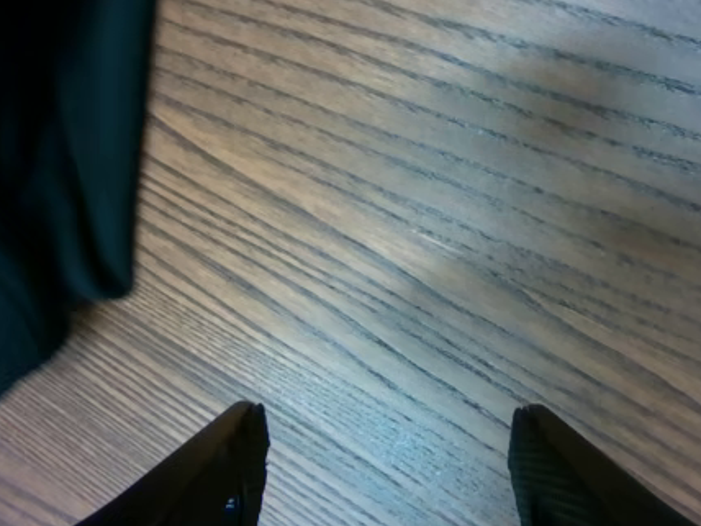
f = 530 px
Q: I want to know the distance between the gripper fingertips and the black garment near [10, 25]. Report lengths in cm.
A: About 17.3 cm from the black garment near [10, 25].
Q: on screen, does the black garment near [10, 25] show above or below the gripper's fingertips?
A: The black garment near [10, 25] appears above the gripper's fingertips in the frame.
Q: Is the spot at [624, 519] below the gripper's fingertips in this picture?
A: Yes.
